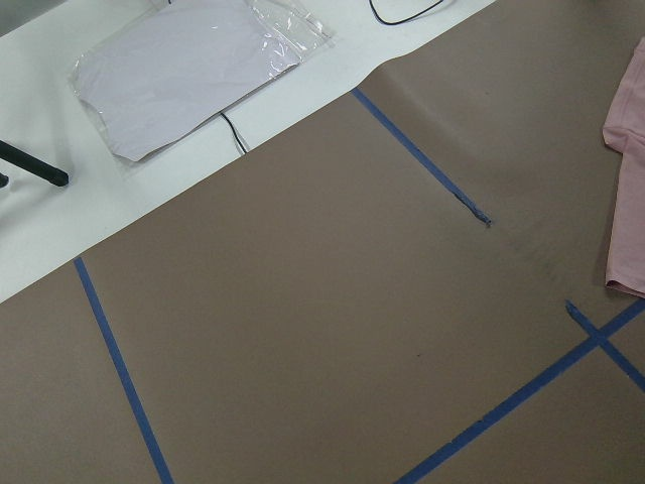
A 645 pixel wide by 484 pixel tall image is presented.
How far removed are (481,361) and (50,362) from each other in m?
0.447

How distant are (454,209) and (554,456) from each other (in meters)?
0.252

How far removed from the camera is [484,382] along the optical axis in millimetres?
429

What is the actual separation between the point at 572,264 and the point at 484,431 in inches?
7.32

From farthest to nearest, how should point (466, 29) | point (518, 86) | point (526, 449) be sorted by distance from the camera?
1. point (466, 29)
2. point (518, 86)
3. point (526, 449)

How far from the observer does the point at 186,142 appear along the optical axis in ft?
2.450

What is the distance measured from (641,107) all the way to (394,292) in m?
0.357

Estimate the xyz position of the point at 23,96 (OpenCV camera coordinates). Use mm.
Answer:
(-549, -273, 856)

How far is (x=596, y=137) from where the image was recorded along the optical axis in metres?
0.522

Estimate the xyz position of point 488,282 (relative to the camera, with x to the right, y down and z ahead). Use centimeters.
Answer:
(16.5, 3.8, 46.9)

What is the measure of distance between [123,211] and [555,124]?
1.969 ft

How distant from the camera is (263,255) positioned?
52.2cm

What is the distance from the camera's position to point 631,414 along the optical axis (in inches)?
15.68

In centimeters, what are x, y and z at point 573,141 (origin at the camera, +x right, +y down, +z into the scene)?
(28.1, -11.5, 52.4)

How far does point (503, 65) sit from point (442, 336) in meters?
0.358

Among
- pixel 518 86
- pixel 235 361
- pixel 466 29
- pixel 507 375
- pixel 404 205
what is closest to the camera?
pixel 507 375

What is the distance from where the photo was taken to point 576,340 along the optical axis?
17.01 inches

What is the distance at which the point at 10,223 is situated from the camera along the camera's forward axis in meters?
0.732

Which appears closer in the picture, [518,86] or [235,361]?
[235,361]

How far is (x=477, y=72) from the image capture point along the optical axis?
0.588 meters

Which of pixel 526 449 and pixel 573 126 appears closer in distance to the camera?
pixel 526 449

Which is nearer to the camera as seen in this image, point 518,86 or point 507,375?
point 507,375

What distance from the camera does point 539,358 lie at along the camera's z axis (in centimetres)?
43.0
